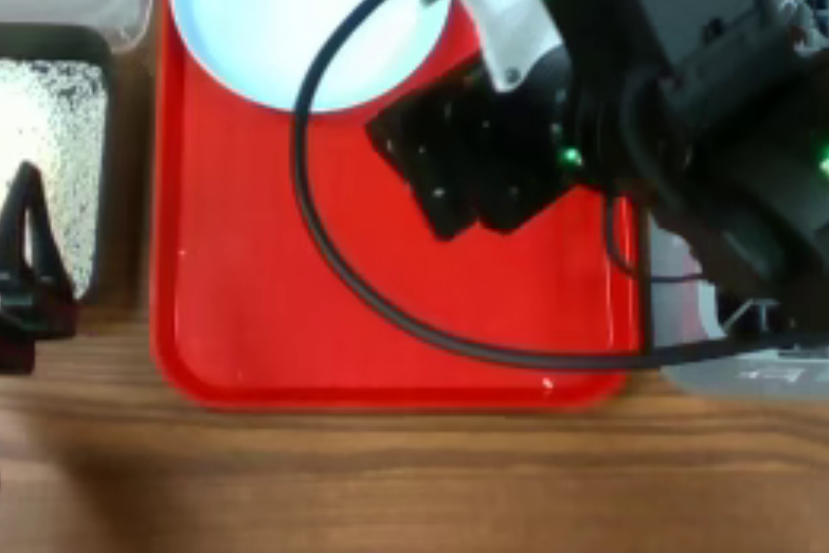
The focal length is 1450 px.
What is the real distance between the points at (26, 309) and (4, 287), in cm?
1.7
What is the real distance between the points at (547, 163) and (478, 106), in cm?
3.7
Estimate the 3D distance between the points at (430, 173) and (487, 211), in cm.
2.8
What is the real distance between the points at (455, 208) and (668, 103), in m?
0.157
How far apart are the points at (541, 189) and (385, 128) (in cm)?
8.5
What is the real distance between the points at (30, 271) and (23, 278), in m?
0.010
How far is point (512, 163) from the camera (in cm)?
59.5
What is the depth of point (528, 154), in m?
0.593
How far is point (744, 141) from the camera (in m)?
0.454
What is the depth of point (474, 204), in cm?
62.1
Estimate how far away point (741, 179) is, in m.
0.452
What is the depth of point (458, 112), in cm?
58.0
